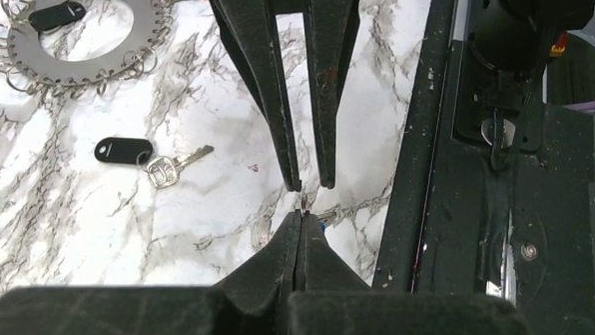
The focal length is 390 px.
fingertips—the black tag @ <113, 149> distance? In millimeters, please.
approx. 226 mm
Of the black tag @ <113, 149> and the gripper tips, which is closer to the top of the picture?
the black tag @ <113, 149>
